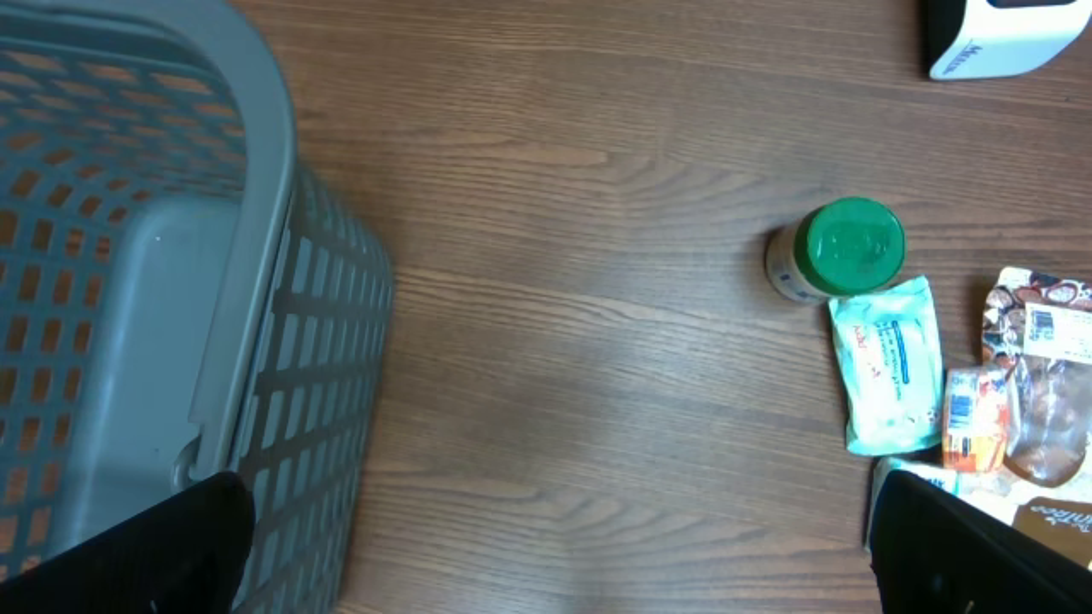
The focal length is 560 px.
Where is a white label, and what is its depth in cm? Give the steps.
Pixel: (1060, 326)
Opposite edges: (1056, 359), (1062, 310)
Size in the image = √((1062 - 1056)² + (359 - 310)²) = 49 px
Physical size ≈ 3.7 cm
Distance from the camera = focal length · physical size / size in the image = 560 · 3.7 / 49 = 42.3 cm
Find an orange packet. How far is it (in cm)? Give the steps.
Pixel: (976, 391)
Opposite edges: (976, 367), (976, 471)
Size in the image = 471 - 367 = 104 px
Physical size ≈ 7.6 cm
Distance from the camera = focal length · physical size / size in the image = 560 · 7.6 / 104 = 40.9 cm
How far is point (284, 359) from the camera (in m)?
0.252
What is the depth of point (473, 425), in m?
0.459
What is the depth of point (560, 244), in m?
0.466
